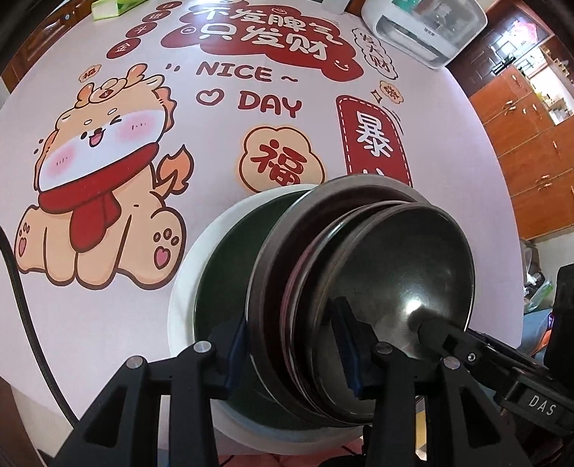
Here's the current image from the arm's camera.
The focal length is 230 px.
Give me the direct distance from the table located at (101, 329) to the white plate located at (185, 291).
a) 32 cm b) 9 cm c) 17 cm d) 60 cm
=> b
Is the green plate located at (231, 276) nearer the camera than pixel (115, 111), or is it the reverse?
a) pixel (115, 111) b) the green plate located at (231, 276)
=> b
From the camera, how far is the table located at (101, 329)?
a) 54 cm b) 6 cm c) 13 cm d) 26 cm
=> c
How far off is the green plate located at (231, 276) from pixel (215, 93)?
a) 175 cm b) 41 cm c) 85 cm d) 20 cm
=> d
What is the distance between pixel (302, 168) and pixel (115, 111), measured point to point?
a) 22 cm b) 15 cm
=> a
